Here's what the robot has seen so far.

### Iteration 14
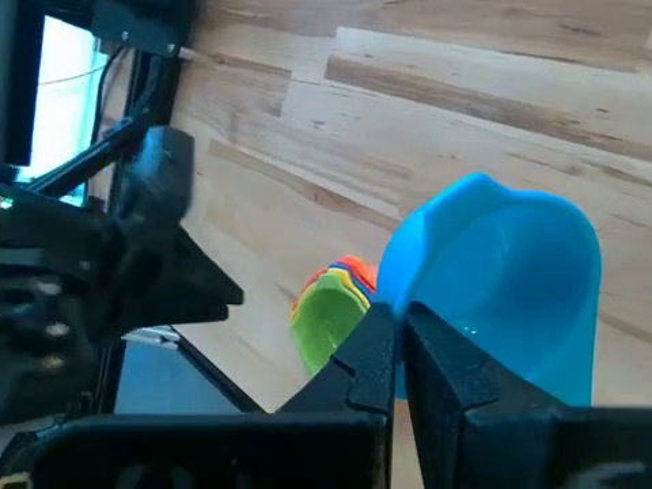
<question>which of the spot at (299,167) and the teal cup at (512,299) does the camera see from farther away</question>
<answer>The spot at (299,167)</answer>

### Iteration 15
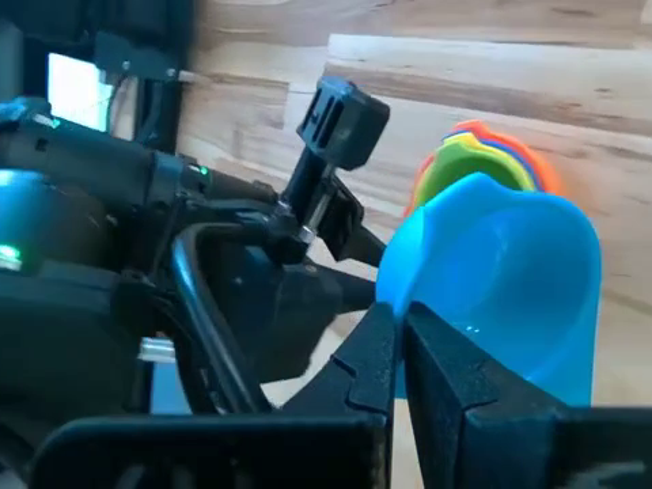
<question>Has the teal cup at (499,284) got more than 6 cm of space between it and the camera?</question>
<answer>Yes</answer>
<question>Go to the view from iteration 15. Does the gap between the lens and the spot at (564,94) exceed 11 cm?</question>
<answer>Yes</answer>
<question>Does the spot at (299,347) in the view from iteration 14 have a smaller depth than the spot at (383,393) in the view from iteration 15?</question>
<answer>No</answer>
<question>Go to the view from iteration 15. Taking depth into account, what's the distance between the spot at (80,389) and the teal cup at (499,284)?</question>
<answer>~12.7 cm</answer>
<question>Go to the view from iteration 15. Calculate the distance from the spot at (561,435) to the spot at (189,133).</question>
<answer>~54.9 cm</answer>
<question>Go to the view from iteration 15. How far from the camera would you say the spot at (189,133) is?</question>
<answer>~53.4 cm</answer>
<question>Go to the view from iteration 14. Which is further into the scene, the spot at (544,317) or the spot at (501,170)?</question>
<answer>The spot at (501,170)</answer>
